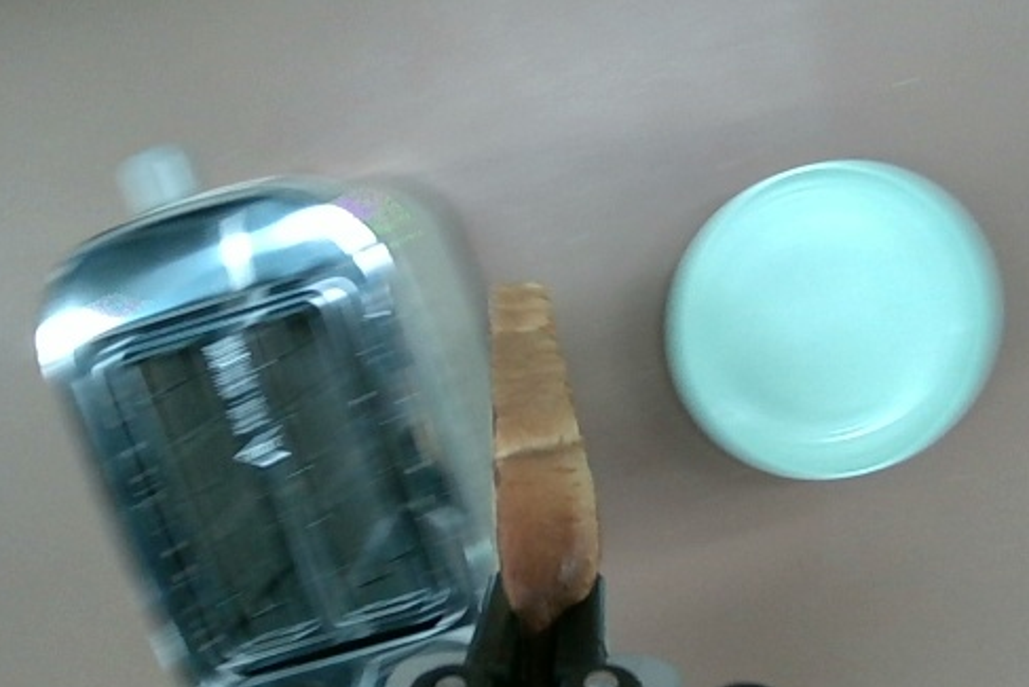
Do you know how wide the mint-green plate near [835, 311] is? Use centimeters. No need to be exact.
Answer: 22 cm.
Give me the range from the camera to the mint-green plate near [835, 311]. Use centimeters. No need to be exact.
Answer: 52 cm.
